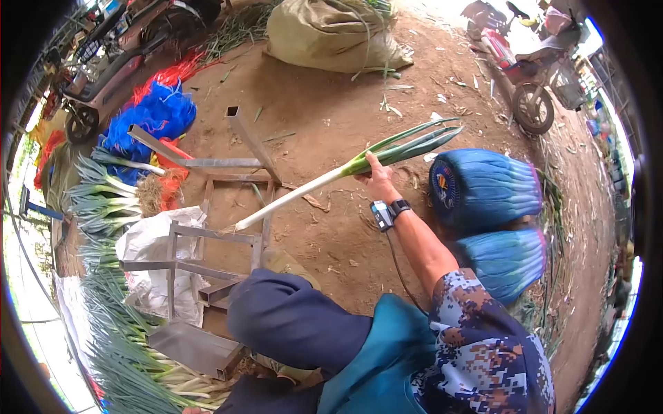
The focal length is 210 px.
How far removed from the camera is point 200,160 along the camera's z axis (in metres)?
0.63

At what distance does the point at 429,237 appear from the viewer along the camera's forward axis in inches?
15.23

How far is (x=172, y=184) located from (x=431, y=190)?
1.10 meters

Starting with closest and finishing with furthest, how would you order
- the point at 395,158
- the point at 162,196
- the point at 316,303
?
the point at 316,303 → the point at 395,158 → the point at 162,196

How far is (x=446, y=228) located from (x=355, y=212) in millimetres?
358

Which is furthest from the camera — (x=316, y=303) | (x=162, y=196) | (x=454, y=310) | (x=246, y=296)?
(x=162, y=196)

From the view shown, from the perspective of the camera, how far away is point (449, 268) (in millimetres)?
330

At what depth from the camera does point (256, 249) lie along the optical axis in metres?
0.57

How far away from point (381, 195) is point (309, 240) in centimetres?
35.3

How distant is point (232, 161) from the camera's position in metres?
0.63

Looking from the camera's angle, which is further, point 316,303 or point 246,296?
point 316,303

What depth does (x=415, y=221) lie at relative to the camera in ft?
1.40

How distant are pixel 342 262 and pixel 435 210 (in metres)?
0.42

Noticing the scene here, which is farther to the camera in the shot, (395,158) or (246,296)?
(395,158)

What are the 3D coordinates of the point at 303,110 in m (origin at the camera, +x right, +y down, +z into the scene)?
(-0.089, -0.432, 0.863)

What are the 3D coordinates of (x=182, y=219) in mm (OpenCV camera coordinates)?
(-536, 41, 674)

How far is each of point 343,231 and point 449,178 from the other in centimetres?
42.6

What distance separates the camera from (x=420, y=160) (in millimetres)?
839

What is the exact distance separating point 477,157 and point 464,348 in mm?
638

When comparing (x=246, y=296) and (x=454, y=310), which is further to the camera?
(x=246, y=296)

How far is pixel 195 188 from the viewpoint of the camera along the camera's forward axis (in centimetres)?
83.2

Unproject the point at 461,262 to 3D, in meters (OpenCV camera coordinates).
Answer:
(0.458, 0.180, 0.584)

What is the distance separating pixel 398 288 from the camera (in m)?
0.74
